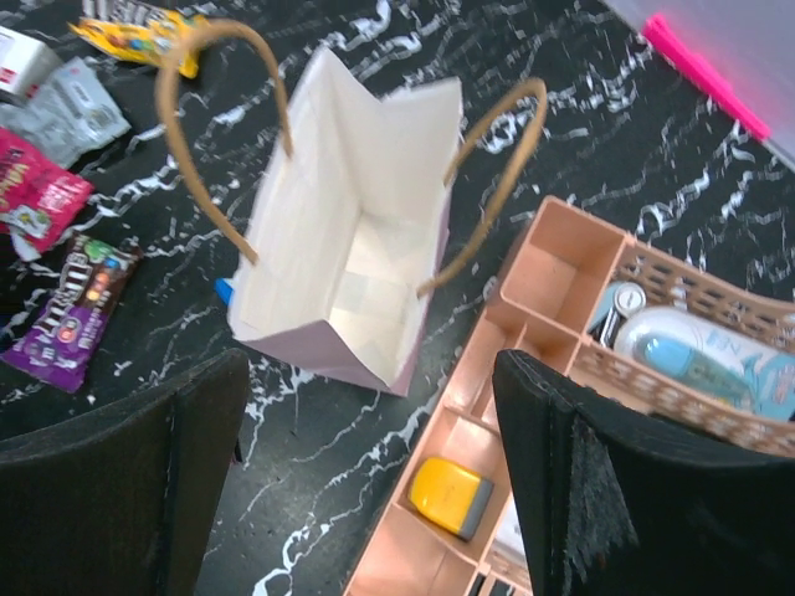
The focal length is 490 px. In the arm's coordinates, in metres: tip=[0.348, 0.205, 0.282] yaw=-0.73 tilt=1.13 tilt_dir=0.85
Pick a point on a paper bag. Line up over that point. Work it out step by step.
Paper bag: pixel (340, 247)
Where the gripper would land: (384, 401)
Error right in the image ≈ -0.035 m
Error up in the image ≈ 0.120 m
Image right, in the arm's axes = (cos(yaw), sin(yaw)) = (cos(-0.73), sin(-0.73)) = (0.745, -0.667)
Image up, in the arm's axes = (-sin(yaw), cos(yaw)) = (0.667, 0.745)
Move = error right × image right + error up × image up = -0.035 × (0.745, -0.667) + 0.120 × (0.667, 0.745) = (0.054, 0.113) m
Target = tip + move = (0.348, 0.205) + (0.054, 0.113) = (0.402, 0.318) m
Length of the move = √(0.054² + 0.113²) = 0.125 m
Already lined up (within 0.02 m)? 0.125 ≥ 0.02, so no
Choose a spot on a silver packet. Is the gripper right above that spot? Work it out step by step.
Silver packet: pixel (70, 118)
Where the gripper would land: (384, 401)
Error right in the image ≈ -0.274 m
Error up in the image ≈ 0.240 m
Image right, in the arm's axes = (cos(yaw), sin(yaw)) = (cos(-0.73), sin(-0.73)) = (0.745, -0.667)
Image up, in the arm's axes = (-sin(yaw), cos(yaw)) = (0.667, 0.745)
Move = error right × image right + error up × image up = -0.274 × (0.745, -0.667) + 0.240 × (0.667, 0.745) = (-0.044, 0.362) m
Target = tip + move = (0.348, 0.205) + (-0.044, 0.362) = (0.304, 0.567) m
Length of the move = √((-0.044)² + 0.362²) = 0.365 m
Lined up (within 0.02 m)? 0.365 ≥ 0.02, so no
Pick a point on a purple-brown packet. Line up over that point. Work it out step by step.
Purple-brown packet: pixel (54, 353)
Where the gripper would land: (384, 401)
Error right in the image ≈ -0.264 m
Error up in the image ≈ 0.037 m
Image right, in the arm's axes = (cos(yaw), sin(yaw)) = (cos(-0.73), sin(-0.73)) = (0.745, -0.667)
Image up, in the arm's axes = (-sin(yaw), cos(yaw)) = (0.667, 0.745)
Move = error right × image right + error up × image up = -0.264 × (0.745, -0.667) + 0.037 × (0.667, 0.745) = (-0.172, 0.204) m
Target = tip + move = (0.348, 0.205) + (-0.172, 0.204) = (0.176, 0.409) m
Length of the move = √((-0.172)² + 0.204²) = 0.267 m
Already lined up (within 0.02 m)? 0.267 ≥ 0.02, so no
